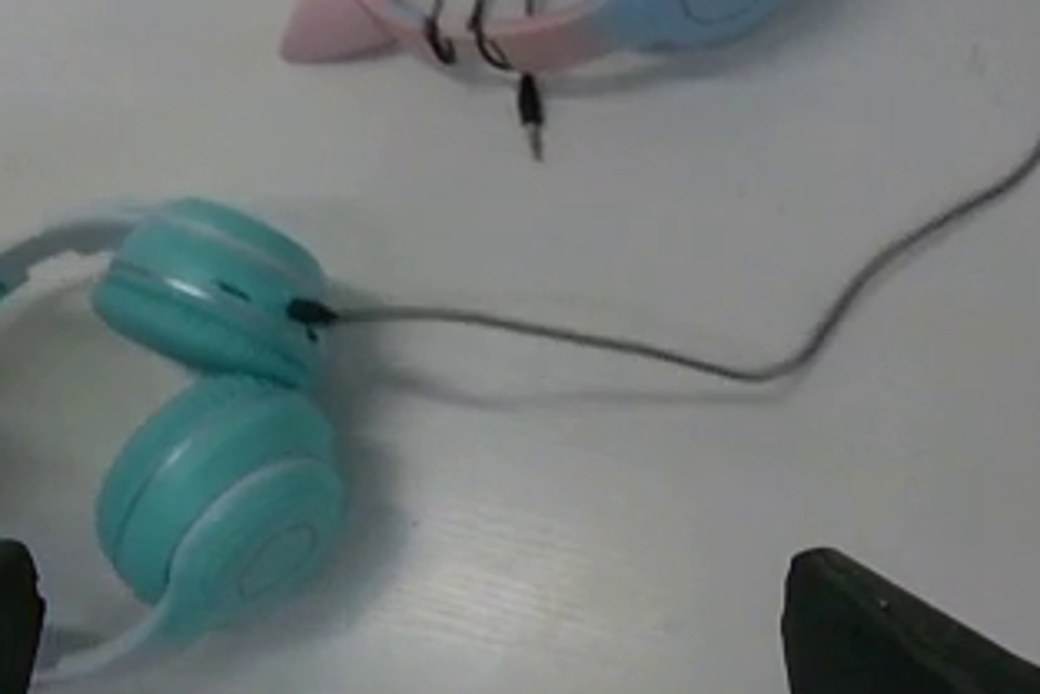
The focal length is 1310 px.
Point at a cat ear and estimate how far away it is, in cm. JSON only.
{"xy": [333, 31], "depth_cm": 52.4}
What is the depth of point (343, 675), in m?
0.46
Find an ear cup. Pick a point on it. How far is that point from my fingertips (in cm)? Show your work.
Where the fingertips would meet: at (403, 573), depth ≈ 14.9 cm
Ear cup: at (201, 283), depth ≈ 43.8 cm
Ahead = object depth - fingertip depth = 43.8 - 14.9 = 28.9 cm
Right of the fingertips ≈ -7.9 cm
Down from the fingertips ≈ -6.0 cm
Distance = √(ahead² + right² + down²) = √(28.9² + (-7.9)² + (-6.0)²) = 30.6 cm
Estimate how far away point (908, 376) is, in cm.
43.8
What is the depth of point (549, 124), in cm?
50.0
